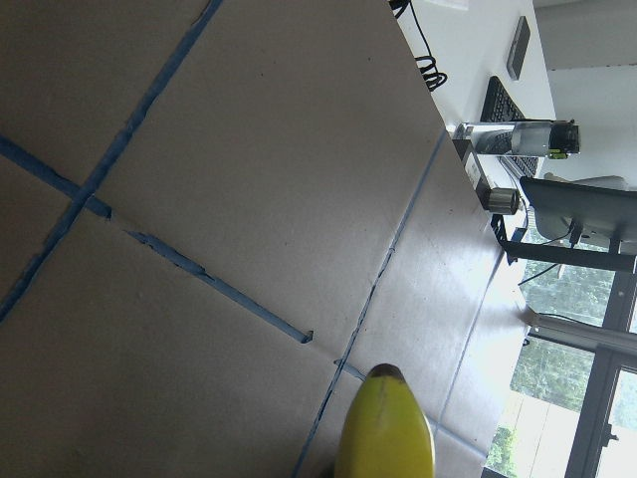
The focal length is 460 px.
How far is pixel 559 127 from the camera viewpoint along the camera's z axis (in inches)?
34.70

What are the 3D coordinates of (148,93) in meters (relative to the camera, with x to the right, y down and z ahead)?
(-0.129, -0.113, 0.351)

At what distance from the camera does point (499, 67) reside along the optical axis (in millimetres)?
1094

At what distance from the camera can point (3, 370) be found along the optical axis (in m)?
0.303

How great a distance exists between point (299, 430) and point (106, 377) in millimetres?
272

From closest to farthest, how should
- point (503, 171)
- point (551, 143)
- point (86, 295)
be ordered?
1. point (86, 295)
2. point (551, 143)
3. point (503, 171)

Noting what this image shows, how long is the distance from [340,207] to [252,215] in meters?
0.141

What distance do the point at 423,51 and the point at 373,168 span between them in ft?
1.130

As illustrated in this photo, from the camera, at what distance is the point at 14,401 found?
31.0 centimetres

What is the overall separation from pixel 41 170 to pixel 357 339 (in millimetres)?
438

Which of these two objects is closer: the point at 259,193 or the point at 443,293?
the point at 259,193

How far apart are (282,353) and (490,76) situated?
86.1cm

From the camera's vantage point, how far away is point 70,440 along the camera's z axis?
344 millimetres

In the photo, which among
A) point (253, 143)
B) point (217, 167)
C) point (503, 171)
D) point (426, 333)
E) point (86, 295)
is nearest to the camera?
point (86, 295)

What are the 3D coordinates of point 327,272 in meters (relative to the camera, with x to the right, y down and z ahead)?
(0.011, 0.037, 0.554)

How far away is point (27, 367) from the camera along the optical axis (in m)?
0.314

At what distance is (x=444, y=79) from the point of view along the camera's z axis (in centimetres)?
77.0

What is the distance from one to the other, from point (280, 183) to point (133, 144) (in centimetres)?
15.9

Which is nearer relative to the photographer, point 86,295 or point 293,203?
point 86,295

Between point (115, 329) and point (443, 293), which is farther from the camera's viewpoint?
point (443, 293)

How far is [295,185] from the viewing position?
19.26 inches

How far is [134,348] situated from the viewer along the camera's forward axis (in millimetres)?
374

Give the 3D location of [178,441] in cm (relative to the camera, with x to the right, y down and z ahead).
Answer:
(-12.8, 18.2, 42.2)
